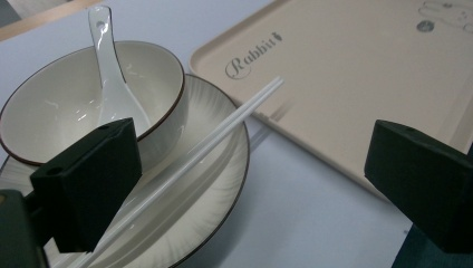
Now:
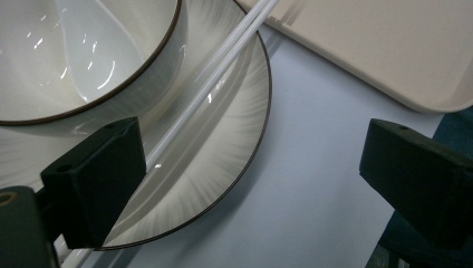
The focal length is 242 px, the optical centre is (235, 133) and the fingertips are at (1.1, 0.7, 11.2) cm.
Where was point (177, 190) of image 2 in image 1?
[152, 250]
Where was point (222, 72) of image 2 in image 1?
[212, 147]
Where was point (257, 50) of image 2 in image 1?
[242, 136]
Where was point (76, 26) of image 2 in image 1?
[110, 107]
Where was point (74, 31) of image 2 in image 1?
[108, 110]
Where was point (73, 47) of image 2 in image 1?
[104, 121]
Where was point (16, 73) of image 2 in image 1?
[59, 133]
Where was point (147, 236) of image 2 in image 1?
out of view
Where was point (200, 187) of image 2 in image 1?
[173, 247]
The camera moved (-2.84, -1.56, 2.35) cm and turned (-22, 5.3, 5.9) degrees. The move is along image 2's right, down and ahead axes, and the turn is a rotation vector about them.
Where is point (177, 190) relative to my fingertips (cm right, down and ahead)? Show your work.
In image 1: (152, 250)
Lens distortion: small
Corrected for the turn = (152, 250) rotated by (22, -5.3, -5.9) degrees = (143, 159)
Parallax in x = 143 − 177 = -34 px
Pixels from centre = 143 − 235 = -92 px
Depth = (focal length × move right − pixels from centre × move ahead) ÷ parallax = (242 × (-2.84) − (-92) × 2.35) ÷ (-34) = (-687.28 − (-216.2)) ÷ (-34) = -471.08 ÷ (-34) = 13.9 cm
Right of the camera = (x − centre x) × depth ÷ focal length = (177 − 235) × 13.9 ÷ 242 = -3.3 cm
Down from the camera = (y − centre y) × depth ÷ focal length = (190 − 133) × 13.9 ÷ 242 = 3.3 cm
Offset = (right, down, depth) − fingertips = (-3.3, 3.3, 13.9) − (1.1, 0.7, 11.2) = (-4.4, 2.6, 2.7) cm
Is that point where the fingertips would close? no
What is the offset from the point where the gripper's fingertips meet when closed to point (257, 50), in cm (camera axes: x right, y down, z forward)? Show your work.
In image 1: (242, 136)
Lens distortion: small
Corrected for the turn = (242, 136) rotated by (22, -5.3, -5.9) degrees = (214, 39)
Parallax in x = 214 − 257 = -43 px
Pixels from centre = 214 − 235 = -21 px
Depth = (focal length × move right − pixels from centre × move ahead) ÷ parallax = (242 × (-2.84) − (-21) × 2.35) ÷ (-43) = (-687.28 − (-49.35)) ÷ (-43) = -637.93 ÷ (-43) = 14.8 cm
Right of the camera = (x − centre x) × depth ÷ focal length = (257 − 235) × 14.8 ÷ 242 = 1.3 cm
Down from the camera = (y − centre y) × depth ÷ focal length = (50 − 133) × 14.8 ÷ 242 = -5.1 cm
Offset = (right, down, depth) − fingertips = (1.3, -5.1, 14.8) − (1.1, 0.7, 11.2) = (0.2, -5.8, 3.6) cm
Is that point where the fingertips would close? no
